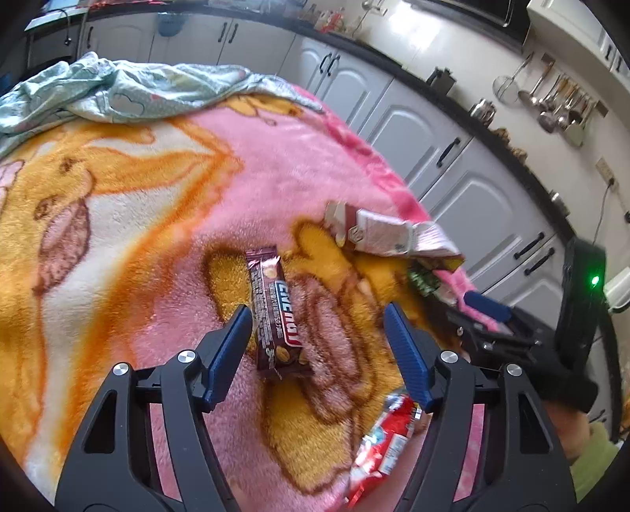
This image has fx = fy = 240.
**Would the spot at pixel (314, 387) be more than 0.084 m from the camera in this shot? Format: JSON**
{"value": true}

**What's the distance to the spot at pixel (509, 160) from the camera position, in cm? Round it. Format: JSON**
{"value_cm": 50}

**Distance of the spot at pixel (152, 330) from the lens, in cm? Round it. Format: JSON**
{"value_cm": 10}

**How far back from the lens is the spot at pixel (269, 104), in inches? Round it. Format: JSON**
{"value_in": 13}

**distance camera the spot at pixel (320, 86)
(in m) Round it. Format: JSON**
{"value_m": 1.04}

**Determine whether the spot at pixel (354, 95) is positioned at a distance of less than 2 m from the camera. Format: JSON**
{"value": true}

